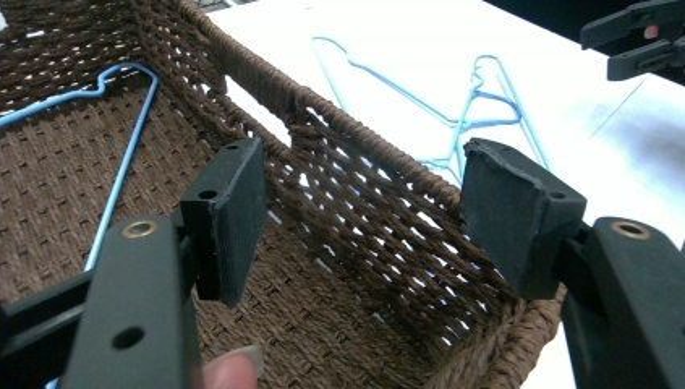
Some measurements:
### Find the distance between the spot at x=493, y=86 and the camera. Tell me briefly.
Close to 420 mm.

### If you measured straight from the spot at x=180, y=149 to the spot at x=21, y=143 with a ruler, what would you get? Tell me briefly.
Looks like 122 mm.

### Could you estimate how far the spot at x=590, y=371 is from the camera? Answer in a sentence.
The depth is 65 mm.

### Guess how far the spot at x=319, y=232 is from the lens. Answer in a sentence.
The depth is 226 mm.

